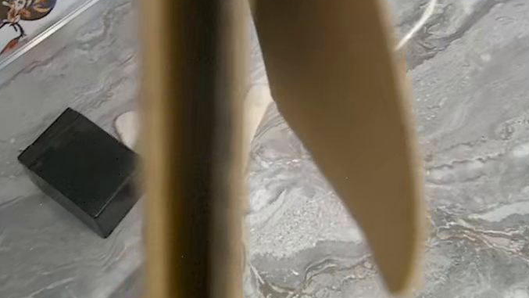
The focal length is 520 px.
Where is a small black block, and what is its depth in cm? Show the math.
Position in the image: (81, 165)
Endpoints: (59, 201), (111, 135)
Span in pixels = √((111 - 59)² + (201 - 135)²) = 84 px
Actual span ≈ 7.3 cm
Distance = focal length × actual span / span in pixels = 520 × 7.3 / 84 = 45.2 cm
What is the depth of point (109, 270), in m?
0.472
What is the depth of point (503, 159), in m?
0.516
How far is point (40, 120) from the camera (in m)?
0.560
